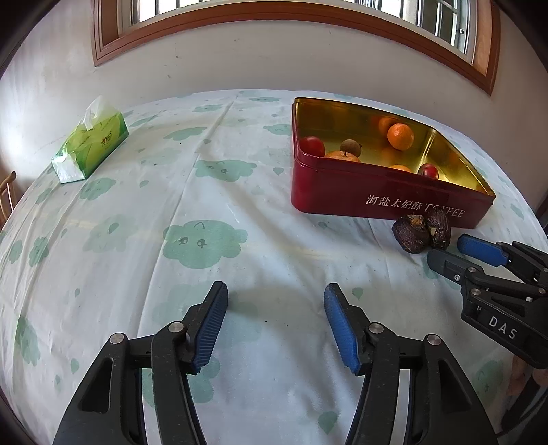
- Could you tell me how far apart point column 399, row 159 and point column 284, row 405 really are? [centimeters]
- It comes to 30.4 centimeters.
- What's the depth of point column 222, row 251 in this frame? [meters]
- Roughly 0.145 meters from the viewpoint.
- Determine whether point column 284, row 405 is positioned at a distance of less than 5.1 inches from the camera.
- Yes
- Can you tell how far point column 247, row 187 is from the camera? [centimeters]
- Roughly 19.0 centimeters from the viewpoint.
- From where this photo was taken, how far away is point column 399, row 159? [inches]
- Point column 399, row 159 sits about 9.7 inches away.
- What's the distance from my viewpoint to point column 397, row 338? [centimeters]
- 6.9 centimeters, roughly.
